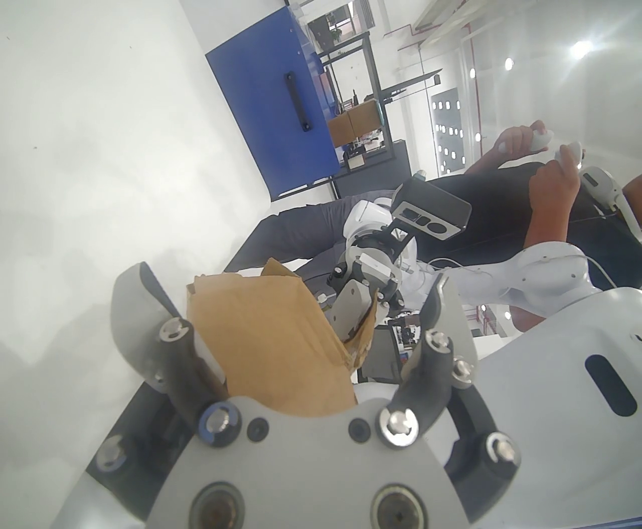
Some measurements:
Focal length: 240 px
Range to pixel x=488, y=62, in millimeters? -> 4779 millimeters.
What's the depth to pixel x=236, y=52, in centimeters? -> 58.2 centimeters.
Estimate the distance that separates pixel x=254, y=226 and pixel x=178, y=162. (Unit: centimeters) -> 20.9 centimeters.
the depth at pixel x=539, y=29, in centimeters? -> 347.2 centimeters.
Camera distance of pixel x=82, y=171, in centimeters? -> 22.6 centimeters.
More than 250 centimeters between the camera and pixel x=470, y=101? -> Yes.
